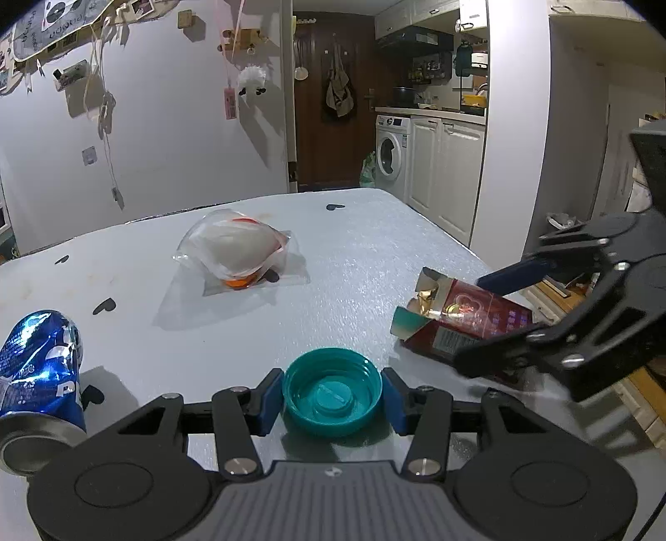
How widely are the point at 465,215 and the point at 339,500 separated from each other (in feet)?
6.451

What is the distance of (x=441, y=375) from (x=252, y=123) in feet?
3.046

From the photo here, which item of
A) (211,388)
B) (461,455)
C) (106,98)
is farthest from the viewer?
(106,98)

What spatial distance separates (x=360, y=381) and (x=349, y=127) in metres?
3.158

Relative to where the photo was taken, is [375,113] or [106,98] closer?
[106,98]

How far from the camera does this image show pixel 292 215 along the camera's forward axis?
0.391 m

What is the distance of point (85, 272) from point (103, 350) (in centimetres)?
18.3

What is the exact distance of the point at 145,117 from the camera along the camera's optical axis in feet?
2.287

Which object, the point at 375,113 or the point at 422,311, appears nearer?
the point at 422,311

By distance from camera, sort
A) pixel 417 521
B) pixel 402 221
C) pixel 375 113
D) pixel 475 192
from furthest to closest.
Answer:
pixel 375 113 > pixel 475 192 > pixel 402 221 > pixel 417 521

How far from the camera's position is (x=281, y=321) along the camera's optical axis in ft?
0.718

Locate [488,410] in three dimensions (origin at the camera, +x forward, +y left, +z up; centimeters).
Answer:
(8.4, -4.8, -3.3)

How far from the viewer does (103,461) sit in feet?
0.167

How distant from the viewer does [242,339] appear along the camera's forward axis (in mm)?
204

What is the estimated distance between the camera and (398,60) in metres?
2.414

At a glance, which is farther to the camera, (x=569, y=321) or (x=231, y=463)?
(x=569, y=321)

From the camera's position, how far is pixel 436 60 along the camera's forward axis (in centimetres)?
202.5

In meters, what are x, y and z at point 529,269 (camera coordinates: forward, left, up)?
(0.182, -0.135, 0.023)

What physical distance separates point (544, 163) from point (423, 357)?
4.474 ft

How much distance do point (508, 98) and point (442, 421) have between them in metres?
1.646

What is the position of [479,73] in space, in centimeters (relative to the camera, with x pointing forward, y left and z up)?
(127.0, -84.5, 132.8)

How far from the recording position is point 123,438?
0.062 metres

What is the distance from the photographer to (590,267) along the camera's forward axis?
146 mm
